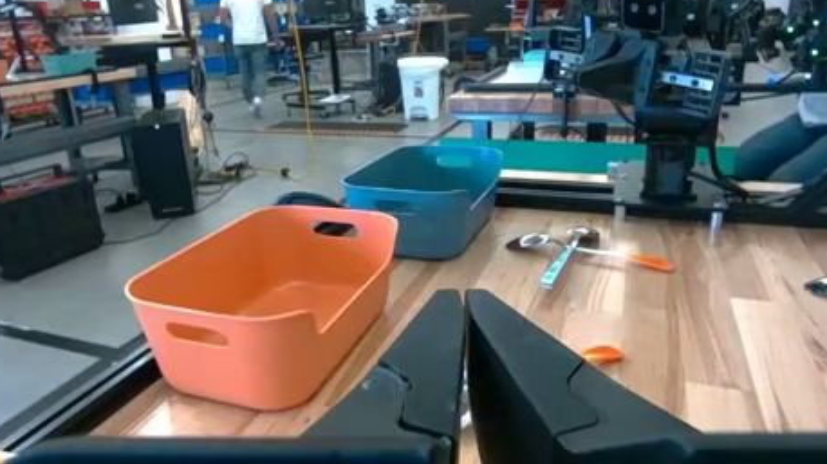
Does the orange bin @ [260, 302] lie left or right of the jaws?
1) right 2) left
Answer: 2
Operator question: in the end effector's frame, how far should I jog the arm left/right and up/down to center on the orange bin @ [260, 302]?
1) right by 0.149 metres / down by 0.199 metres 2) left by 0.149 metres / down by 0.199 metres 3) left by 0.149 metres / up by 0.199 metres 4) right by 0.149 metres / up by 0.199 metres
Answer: 2
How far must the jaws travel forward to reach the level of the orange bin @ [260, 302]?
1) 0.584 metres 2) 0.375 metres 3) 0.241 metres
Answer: 2
